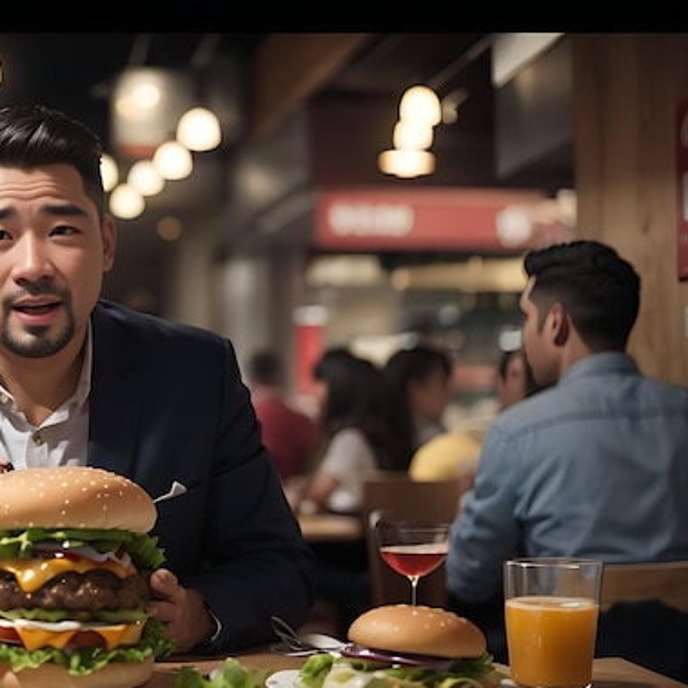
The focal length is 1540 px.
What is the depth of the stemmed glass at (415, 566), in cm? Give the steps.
Edge pixels: (412, 523), (412, 604)
Physical size: about 12.6 cm
Size in pixels = 604 - 523 = 81 px
Depth = focal length * physical size / size in pixels = 1540 * 12.6 / 81 = 239.6 cm
